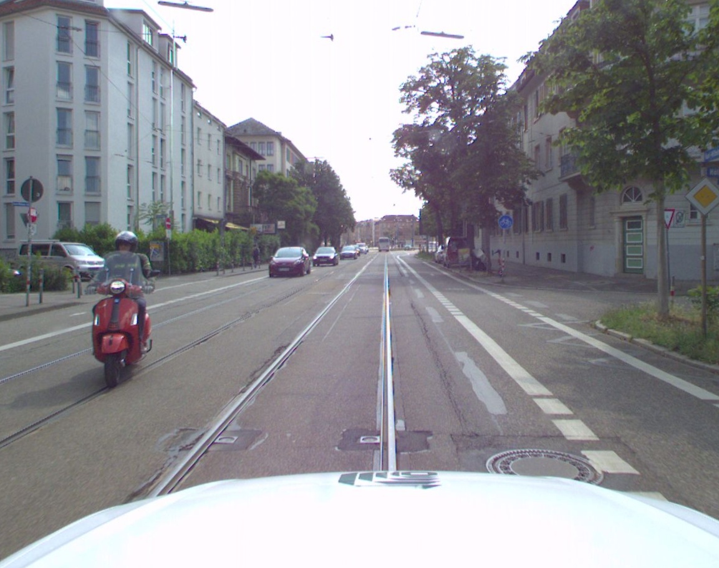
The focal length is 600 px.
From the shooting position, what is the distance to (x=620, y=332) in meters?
10.3

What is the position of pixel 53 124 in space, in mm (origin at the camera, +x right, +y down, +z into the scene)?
(-17623, -9143, 35011)

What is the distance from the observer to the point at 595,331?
1058cm

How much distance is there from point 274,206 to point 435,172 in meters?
39.3

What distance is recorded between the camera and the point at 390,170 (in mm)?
51898

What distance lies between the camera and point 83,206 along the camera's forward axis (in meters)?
36.1

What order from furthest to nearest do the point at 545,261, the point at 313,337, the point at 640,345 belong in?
the point at 545,261 > the point at 313,337 > the point at 640,345

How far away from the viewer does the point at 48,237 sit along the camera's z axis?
35210 millimetres

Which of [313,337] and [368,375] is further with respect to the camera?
[313,337]

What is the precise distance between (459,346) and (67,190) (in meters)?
33.2

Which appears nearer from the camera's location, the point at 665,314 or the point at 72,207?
the point at 665,314

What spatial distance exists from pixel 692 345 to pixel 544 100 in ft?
18.9

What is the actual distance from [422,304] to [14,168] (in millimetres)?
31140

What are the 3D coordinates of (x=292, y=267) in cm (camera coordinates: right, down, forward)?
(-320, -84, 2976)

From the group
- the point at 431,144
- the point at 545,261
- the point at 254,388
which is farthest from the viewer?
the point at 545,261

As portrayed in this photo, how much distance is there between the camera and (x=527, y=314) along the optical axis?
42.8 ft

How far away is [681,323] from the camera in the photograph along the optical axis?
370 inches

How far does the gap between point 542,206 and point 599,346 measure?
26.4 m

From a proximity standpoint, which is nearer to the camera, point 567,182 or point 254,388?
point 254,388

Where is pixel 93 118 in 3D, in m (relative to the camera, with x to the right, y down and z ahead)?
(-15.68, -9.71, 35.75)

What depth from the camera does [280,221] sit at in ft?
224

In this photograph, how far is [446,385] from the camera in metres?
6.54

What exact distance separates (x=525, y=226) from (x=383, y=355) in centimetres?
3279
